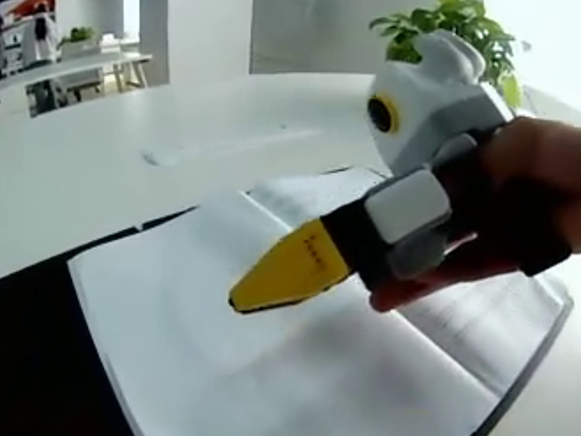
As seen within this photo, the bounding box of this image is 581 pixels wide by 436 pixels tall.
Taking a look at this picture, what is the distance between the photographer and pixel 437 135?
0.181m

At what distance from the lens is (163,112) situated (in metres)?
0.713

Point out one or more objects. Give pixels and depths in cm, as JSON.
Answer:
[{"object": "page", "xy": [264, 385], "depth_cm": 19.2}]

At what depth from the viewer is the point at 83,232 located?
32.2 cm

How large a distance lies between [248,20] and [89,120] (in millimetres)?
2542

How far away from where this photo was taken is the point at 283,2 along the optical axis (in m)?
3.073

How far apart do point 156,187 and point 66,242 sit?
0.127 meters

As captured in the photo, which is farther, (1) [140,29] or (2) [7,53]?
(2) [7,53]

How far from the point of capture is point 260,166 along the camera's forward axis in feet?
1.543

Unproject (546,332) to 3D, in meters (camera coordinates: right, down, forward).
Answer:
(0.212, 0.081, 0.242)

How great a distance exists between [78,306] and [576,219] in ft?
1.067

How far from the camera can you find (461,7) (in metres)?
0.733

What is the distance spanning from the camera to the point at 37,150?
0.539 meters

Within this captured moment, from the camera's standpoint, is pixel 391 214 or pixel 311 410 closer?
pixel 391 214

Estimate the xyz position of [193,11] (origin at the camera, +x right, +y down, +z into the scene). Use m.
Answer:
(-0.682, -1.599, 2.441)

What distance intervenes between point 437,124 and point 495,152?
1.28 inches

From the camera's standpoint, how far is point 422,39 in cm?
18.5

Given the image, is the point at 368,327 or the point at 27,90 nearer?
the point at 368,327
